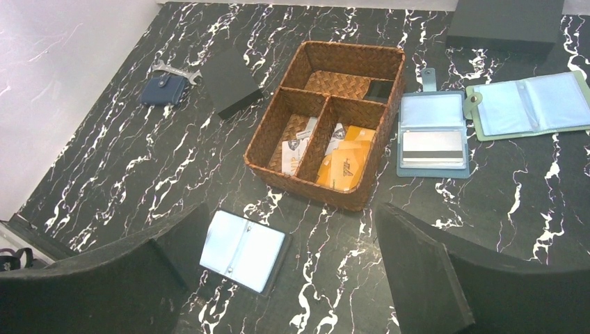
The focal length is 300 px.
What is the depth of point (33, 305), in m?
0.051
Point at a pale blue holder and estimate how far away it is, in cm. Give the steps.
Position in the image: (431, 108)
Edge pixels: (399, 121), (465, 124)
Size in the image = √((465 − 399)² + (124 − 121)²) = 66 px
Real size ≈ 10.1 cm
Depth = focal length × real size / size in the image = 300 × 10.1 / 66 = 45.9 cm
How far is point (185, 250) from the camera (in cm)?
11.7
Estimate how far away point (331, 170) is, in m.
0.509
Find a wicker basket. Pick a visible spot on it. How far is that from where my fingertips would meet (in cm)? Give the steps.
Where the fingertips would meet: pixel (291, 208), depth ≈ 14.9 cm
Wicker basket: pixel (332, 71), depth ≈ 59.6 cm
Ahead = object depth − fingertip depth = 59.6 − 14.9 = 44.7 cm
Right of the fingertips ≈ 7.6 cm
Down from the fingertips ≈ -21.4 cm
Distance = √(ahead² + right² + down²) = √(44.7² + 7.6² + (-21.4)²) = 50.1 cm
